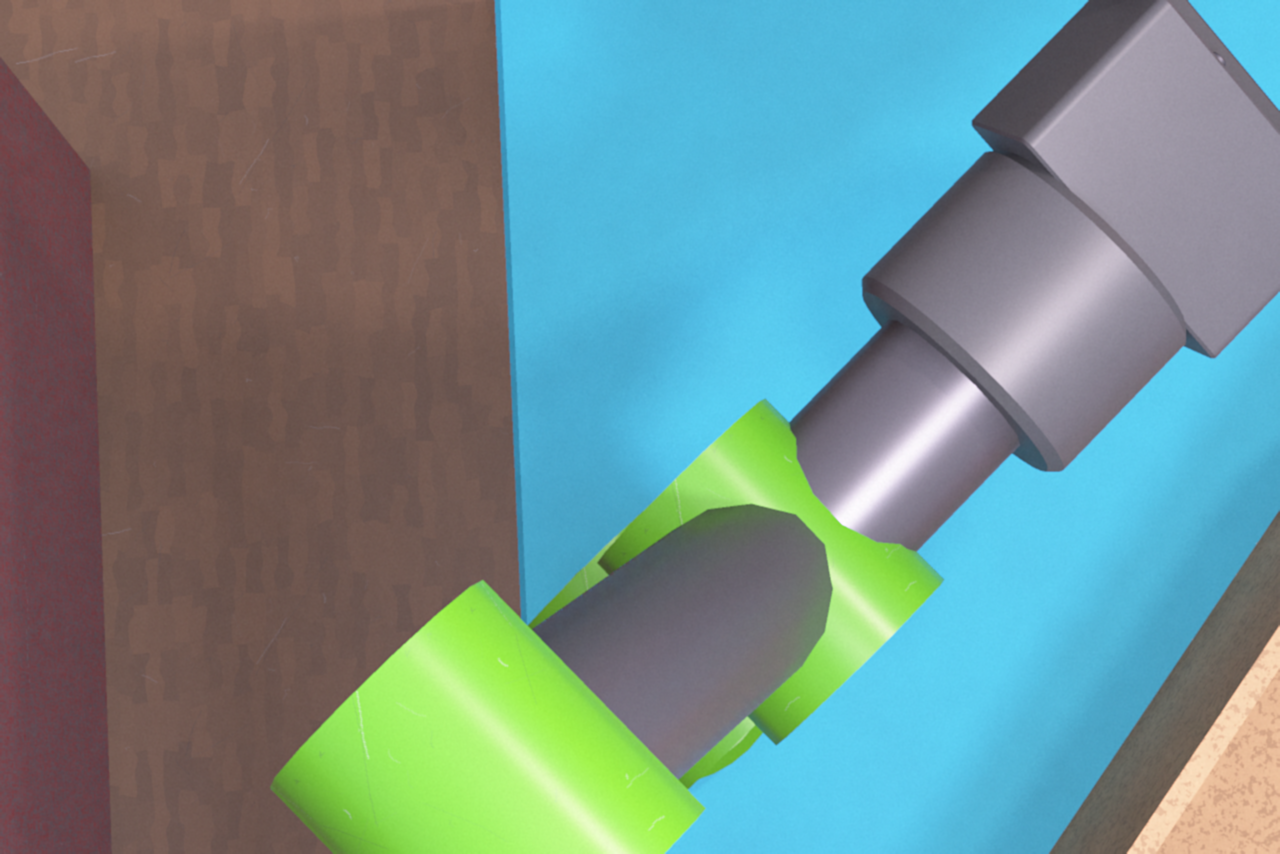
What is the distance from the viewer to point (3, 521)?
1.688 m

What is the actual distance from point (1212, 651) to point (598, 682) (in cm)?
43.8

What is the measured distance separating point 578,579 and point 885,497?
145 mm

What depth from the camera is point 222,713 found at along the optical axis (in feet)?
6.650

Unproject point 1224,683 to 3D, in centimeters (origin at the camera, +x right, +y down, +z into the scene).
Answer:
(17.7, 7.8, 111.3)

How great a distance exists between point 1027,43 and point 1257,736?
0.251m

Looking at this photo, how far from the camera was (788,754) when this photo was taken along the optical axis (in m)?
1.246

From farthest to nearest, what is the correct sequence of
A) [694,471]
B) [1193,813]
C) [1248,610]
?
[1193,813], [1248,610], [694,471]

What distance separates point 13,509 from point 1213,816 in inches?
27.08

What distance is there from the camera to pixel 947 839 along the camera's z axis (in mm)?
1244

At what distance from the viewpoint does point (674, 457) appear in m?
1.256

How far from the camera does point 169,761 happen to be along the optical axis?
2.024 m

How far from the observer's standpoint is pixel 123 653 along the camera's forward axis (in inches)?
79.90

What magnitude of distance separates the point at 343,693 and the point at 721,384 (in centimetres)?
81.0

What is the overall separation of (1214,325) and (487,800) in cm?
31.1

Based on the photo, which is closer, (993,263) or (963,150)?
(993,263)

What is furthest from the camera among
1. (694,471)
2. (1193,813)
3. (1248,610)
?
(1193,813)

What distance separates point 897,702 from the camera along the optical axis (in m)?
1.249

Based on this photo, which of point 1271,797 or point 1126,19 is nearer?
point 1126,19

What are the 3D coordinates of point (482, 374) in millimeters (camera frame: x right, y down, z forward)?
(-88, -29, 2048)

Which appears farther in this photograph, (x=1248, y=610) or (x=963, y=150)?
(x=963, y=150)

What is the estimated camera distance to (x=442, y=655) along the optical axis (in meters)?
0.749

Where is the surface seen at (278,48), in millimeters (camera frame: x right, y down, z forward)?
(-203, -213, 2065)
